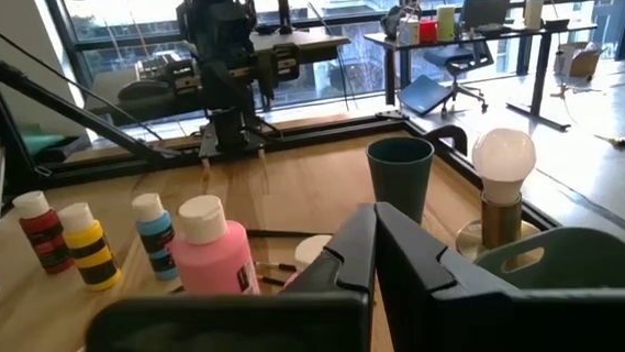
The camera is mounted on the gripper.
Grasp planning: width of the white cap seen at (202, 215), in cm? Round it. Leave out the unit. 3
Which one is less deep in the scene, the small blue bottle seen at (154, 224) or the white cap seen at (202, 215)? white cap
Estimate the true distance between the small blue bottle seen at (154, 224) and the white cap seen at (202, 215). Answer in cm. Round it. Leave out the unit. 19
